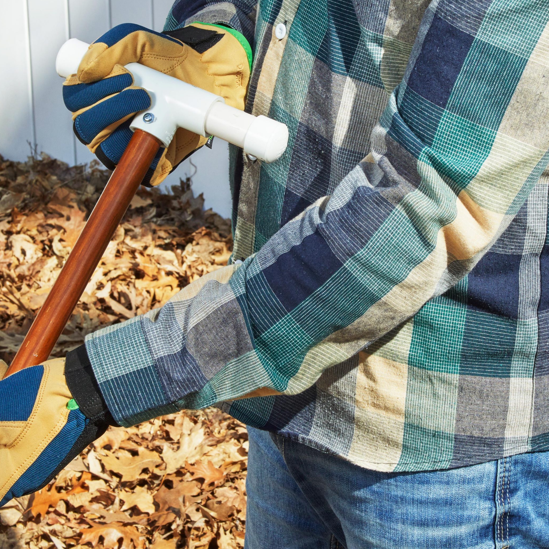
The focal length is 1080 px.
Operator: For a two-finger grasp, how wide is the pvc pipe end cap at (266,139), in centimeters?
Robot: About 4.0 cm
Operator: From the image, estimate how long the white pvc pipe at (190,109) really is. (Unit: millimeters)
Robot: About 244 mm
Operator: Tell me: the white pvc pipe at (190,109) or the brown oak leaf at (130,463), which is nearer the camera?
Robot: The white pvc pipe
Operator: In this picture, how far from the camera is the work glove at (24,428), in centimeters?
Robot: About 88.6 cm
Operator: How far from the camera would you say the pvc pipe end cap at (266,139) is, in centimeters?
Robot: About 96.8 cm
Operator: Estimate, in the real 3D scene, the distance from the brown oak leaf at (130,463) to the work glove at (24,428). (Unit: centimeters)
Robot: About 83.8 cm
